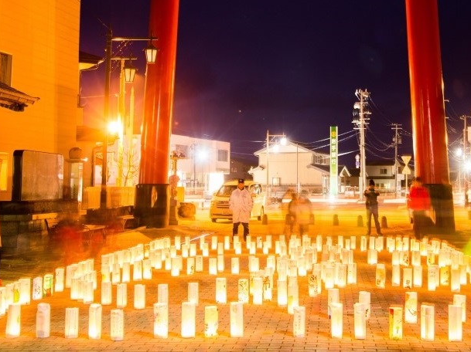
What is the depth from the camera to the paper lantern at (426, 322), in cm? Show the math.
Opposite edges: (427, 303), (427, 340)
Real size parallel to the image plane ≈ 37.0 cm
Size in pixels = 340 − 303 = 37 px
Focal length ≈ 680 px
Depth = focal length × real size / size in pixels = 680 × 37.0 / 37 = 680.0 cm
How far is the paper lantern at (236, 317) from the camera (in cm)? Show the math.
Opposite edges: (236, 301), (236, 337)
Real size parallel to the image plane ≈ 35.3 cm
Size in pixels = 337 − 301 = 36 px
Depth = focal length × real size / size in pixels = 680 × 35.3 / 36 = 666.8 cm
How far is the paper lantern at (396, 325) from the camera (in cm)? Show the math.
Opposite edges: (395, 305), (396, 339)
Real size parallel to the image plane ≈ 33.6 cm
Size in pixels = √((396 − 395)² + (339 − 305)²) = 34 px
Depth = focal length × real size / size in pixels = 680 × 33.6 / 34 = 672.0 cm
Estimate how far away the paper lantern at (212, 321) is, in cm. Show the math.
Opposite edges: (211, 305), (210, 337)
Real size parallel to the image plane ≈ 31.7 cm
Size in pixels = √((211 − 210)² + (337 − 305)²) = 32 px
Depth = focal length × real size / size in pixels = 680 × 31.7 / 32 = 673.6 cm
